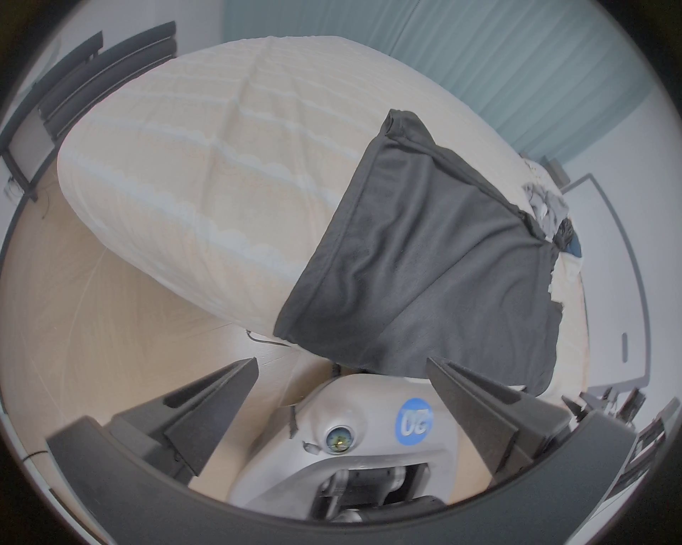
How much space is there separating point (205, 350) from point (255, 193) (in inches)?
19.27

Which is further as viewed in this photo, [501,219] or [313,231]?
[501,219]

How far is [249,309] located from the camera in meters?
0.137

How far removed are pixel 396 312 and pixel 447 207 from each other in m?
0.150

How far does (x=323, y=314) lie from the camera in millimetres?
131

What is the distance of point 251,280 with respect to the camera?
0.125m

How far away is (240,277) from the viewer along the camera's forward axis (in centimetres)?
12.4

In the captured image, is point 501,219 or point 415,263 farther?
point 501,219

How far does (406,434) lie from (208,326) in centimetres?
53.5

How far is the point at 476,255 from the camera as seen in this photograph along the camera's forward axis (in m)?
0.195

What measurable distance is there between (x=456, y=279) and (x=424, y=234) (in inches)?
2.27

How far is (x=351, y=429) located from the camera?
238mm

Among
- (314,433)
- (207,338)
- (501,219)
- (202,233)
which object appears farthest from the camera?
(207,338)

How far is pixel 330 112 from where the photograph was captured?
19.6 centimetres

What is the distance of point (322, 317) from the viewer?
13.1cm

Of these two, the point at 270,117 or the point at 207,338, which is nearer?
the point at 270,117

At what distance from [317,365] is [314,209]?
1.584 ft

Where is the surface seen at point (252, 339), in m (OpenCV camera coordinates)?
(-0.247, 0.187, 0.465)

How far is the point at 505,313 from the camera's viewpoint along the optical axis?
0.628 ft

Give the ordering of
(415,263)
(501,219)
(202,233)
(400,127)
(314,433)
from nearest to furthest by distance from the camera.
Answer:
1. (202,233)
2. (415,263)
3. (400,127)
4. (314,433)
5. (501,219)

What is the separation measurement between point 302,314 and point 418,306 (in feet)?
0.315

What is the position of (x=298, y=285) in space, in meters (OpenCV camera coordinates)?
(-0.030, 0.009, 0.129)

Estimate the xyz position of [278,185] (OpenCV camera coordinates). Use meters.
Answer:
(-0.052, -0.074, 0.142)
